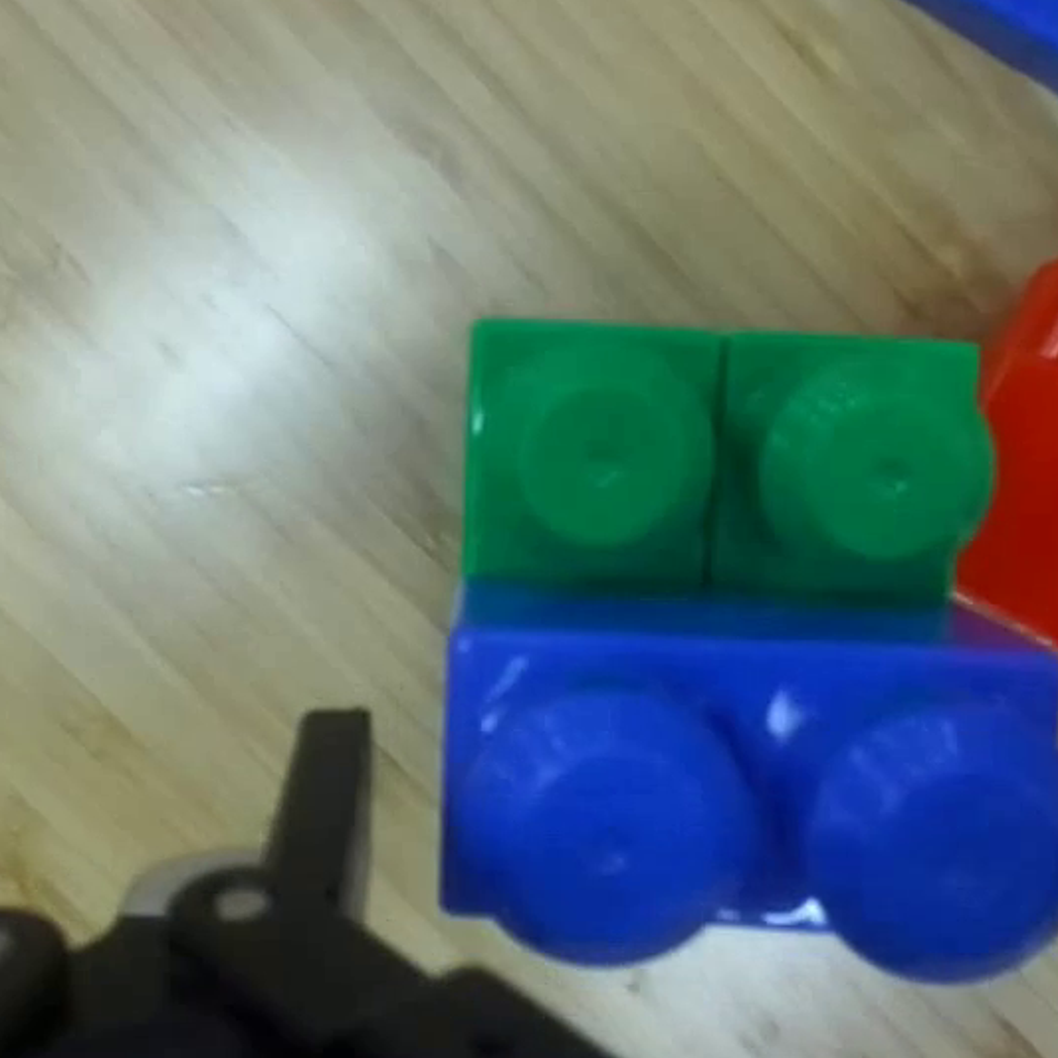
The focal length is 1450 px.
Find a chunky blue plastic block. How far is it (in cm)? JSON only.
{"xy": [755, 763], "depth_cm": 14.7}
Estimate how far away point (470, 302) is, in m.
0.257
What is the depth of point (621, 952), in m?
0.139
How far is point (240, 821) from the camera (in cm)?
27.6
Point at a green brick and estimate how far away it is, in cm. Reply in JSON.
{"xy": [860, 456], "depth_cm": 16.7}
